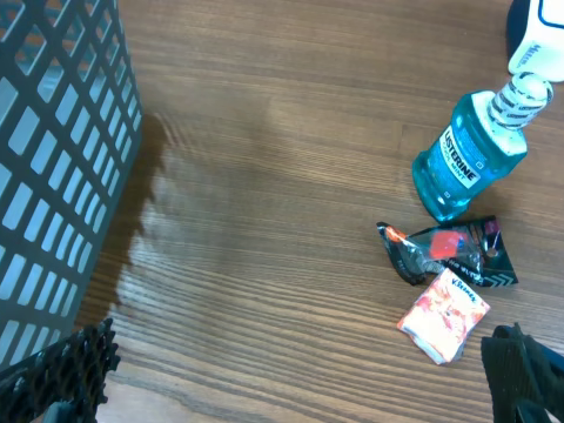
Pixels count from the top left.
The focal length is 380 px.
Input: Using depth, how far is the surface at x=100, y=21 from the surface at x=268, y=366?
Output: That's roughly 0.308 meters.
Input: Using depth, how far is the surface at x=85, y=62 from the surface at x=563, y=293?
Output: That's roughly 0.483 meters.
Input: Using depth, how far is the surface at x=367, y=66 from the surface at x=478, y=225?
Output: That's roughly 0.248 meters.
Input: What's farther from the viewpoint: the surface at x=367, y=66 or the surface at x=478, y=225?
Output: The surface at x=367, y=66 is more distant.
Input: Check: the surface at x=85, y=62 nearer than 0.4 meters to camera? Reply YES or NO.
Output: YES.
